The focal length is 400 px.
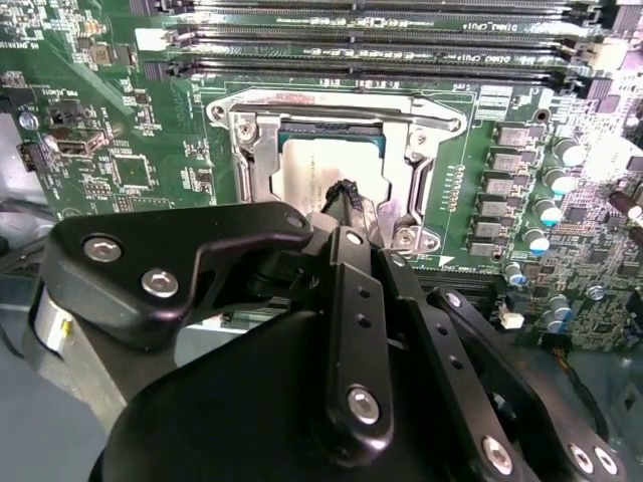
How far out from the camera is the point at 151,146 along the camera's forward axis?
177 mm

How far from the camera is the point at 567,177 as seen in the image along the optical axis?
0.154m

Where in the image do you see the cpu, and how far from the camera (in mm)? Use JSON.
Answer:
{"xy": [310, 166], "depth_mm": 165}

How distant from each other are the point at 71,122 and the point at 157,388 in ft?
0.504

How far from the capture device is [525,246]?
0.183m

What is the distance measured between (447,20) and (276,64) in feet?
0.204

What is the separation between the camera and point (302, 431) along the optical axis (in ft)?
0.212

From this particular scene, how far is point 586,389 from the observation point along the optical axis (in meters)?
0.187

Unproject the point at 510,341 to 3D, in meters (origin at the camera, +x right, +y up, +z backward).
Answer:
(0.094, -0.052, -0.196)

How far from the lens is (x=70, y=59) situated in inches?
6.29

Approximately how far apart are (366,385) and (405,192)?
113 millimetres

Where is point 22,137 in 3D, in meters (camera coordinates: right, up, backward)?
(-0.138, 0.047, -0.182)

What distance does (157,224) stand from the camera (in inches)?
3.45

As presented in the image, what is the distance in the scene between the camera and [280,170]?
0.168m

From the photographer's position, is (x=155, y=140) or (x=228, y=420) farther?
(x=155, y=140)

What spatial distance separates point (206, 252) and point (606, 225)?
0.565 ft

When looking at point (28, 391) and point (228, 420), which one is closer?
point (228, 420)

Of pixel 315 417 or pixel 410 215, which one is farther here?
pixel 410 215
